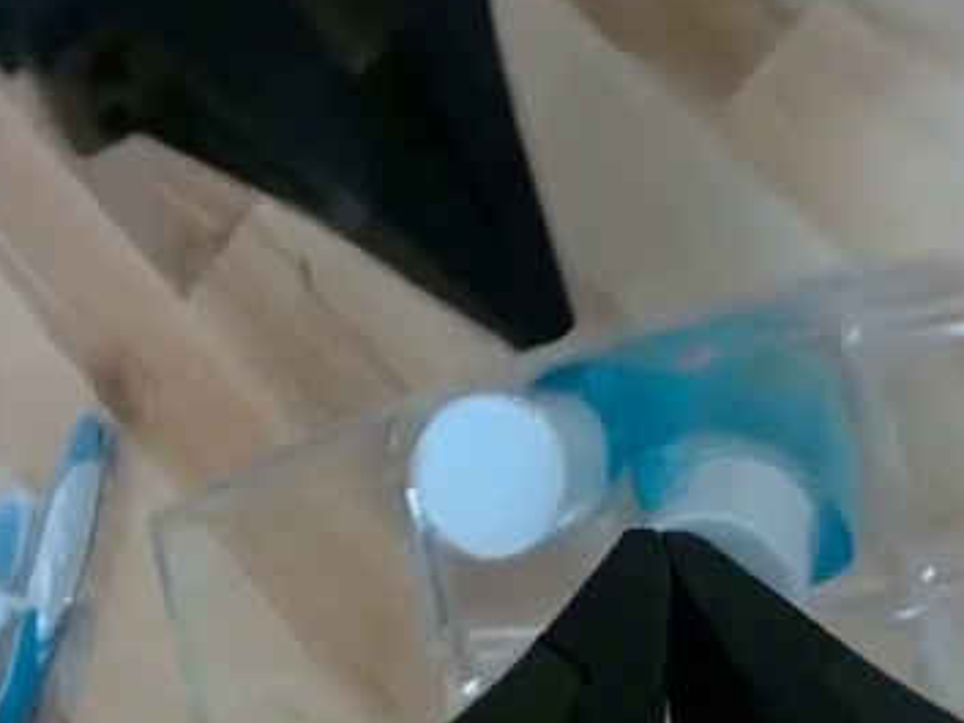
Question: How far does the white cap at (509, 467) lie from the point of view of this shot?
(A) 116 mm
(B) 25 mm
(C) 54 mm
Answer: A

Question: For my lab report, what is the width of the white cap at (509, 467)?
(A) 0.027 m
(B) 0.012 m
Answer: A

